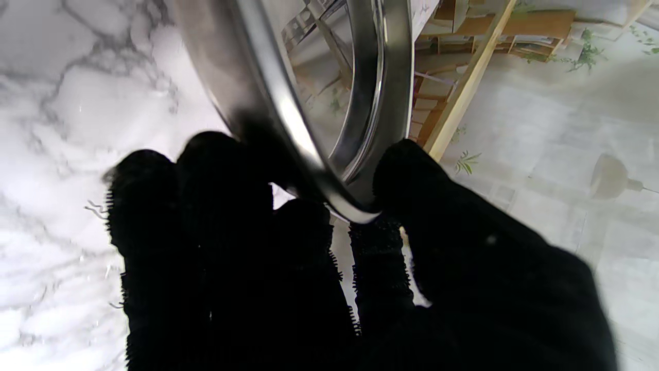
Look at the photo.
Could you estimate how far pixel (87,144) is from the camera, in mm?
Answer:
182 millimeters
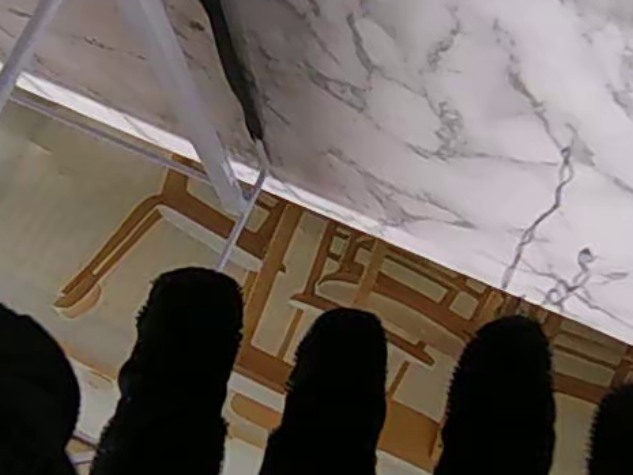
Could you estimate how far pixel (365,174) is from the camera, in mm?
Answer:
359 millimeters
